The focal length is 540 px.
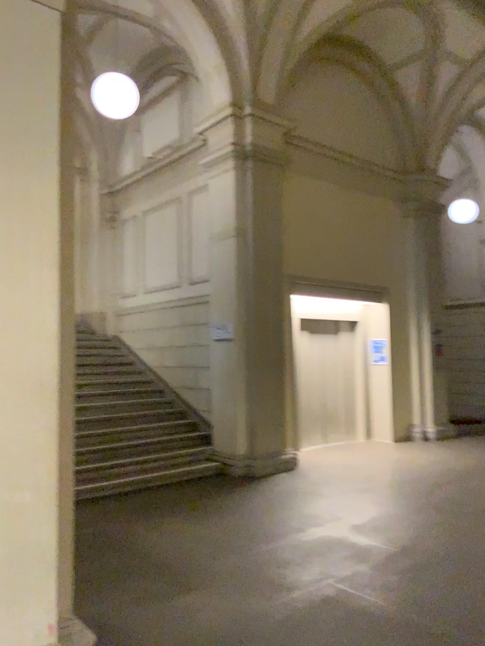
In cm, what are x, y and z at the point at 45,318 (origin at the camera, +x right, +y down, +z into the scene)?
(-87, -1, 236)

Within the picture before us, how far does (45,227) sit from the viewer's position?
238 centimetres

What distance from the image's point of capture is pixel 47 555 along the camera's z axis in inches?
91.3

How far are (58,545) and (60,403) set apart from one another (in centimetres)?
62

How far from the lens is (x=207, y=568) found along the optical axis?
376cm

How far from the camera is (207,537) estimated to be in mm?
4344

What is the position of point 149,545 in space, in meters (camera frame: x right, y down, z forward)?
(-0.74, 1.75, 4.19)

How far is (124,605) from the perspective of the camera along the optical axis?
3203mm

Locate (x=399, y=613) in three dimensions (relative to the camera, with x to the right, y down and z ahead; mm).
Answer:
(900, 1690, 3098)

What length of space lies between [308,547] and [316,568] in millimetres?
371

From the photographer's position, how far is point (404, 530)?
4508mm

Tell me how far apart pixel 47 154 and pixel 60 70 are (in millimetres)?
419

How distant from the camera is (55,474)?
2.33 m

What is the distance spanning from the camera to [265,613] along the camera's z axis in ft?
10.2

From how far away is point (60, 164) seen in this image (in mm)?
2445
